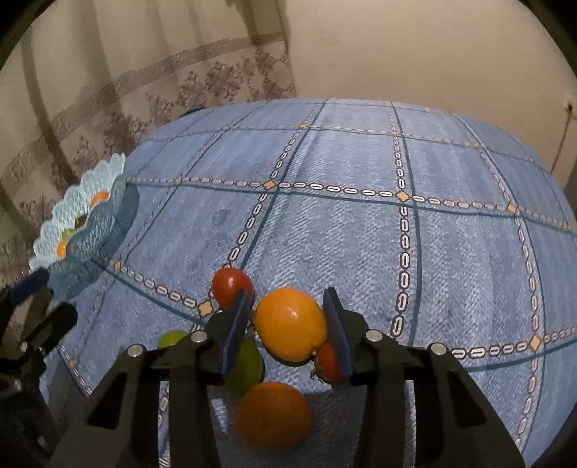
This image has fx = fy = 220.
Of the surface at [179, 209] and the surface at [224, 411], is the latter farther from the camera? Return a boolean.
false
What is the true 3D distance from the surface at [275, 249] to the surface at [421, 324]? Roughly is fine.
0.12 meters
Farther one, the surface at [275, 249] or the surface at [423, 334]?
the surface at [275, 249]
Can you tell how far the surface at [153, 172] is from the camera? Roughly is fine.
0.28 meters
